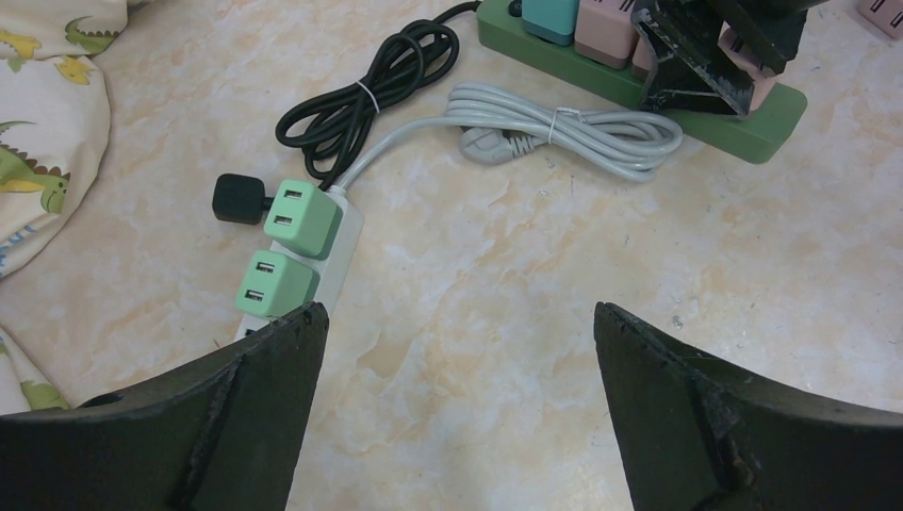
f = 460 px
In this picture, how far from the camera is the white power strip at pixel 330,268 (cm)? Digits only. 32.8
Estimate the left/right move needed to align the gripper with the white power strip at pixel 330,268. In cm, please. Digits only. Use signs: + is right. -9.2
